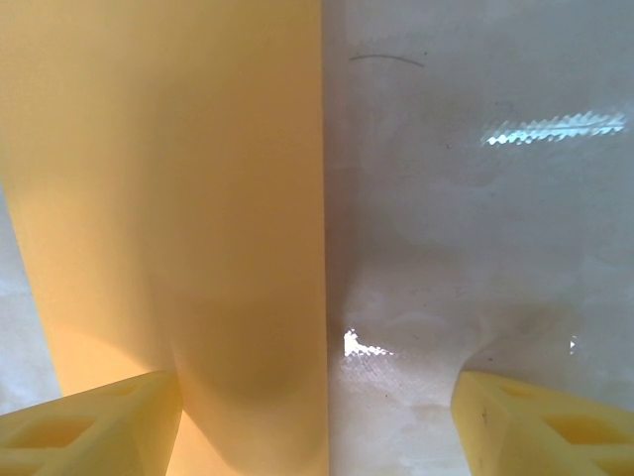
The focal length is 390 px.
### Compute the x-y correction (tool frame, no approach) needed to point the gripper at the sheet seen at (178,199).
0.030 meters left, 0.045 meters up

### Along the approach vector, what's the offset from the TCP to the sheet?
0.010 meters

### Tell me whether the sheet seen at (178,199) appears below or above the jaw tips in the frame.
above

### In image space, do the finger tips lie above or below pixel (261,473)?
above

